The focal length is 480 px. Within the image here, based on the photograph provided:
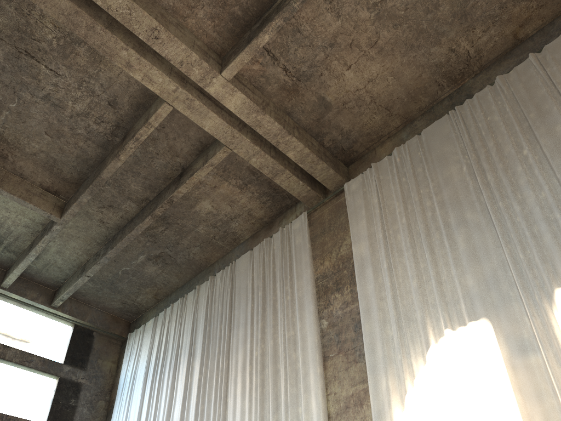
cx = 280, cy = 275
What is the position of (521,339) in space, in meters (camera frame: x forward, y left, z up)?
(6.13, -3.07, -0.81)

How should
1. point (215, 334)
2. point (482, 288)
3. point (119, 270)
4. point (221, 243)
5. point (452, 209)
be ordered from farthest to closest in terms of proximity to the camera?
1. point (119, 270)
2. point (221, 243)
3. point (215, 334)
4. point (452, 209)
5. point (482, 288)

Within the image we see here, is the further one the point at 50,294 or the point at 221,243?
the point at 50,294

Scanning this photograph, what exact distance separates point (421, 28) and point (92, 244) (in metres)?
9.33

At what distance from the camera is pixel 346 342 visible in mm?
8533

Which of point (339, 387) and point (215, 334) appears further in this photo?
point (215, 334)

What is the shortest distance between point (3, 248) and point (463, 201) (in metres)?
11.6

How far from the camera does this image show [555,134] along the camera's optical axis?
23.3 feet

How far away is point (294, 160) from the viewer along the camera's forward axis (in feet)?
32.6

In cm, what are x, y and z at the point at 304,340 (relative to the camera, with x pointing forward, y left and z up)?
(913, -45, -122)

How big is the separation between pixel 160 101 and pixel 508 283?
6847 mm

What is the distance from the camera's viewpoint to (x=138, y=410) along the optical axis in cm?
1252

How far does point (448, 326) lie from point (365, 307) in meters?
1.71

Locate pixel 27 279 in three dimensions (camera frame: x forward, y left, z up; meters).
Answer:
(13.99, 7.35, -0.11)

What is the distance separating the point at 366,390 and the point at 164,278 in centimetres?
806

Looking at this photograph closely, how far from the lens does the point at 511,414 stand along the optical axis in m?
5.82

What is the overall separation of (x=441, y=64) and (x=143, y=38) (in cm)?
532

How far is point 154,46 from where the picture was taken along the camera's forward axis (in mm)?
8023

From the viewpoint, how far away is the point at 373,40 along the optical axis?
336 inches

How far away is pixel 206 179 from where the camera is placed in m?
11.0

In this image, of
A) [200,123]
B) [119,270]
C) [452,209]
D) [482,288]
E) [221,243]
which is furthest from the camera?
[119,270]

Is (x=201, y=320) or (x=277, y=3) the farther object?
(x=201, y=320)

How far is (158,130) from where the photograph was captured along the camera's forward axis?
9.98m
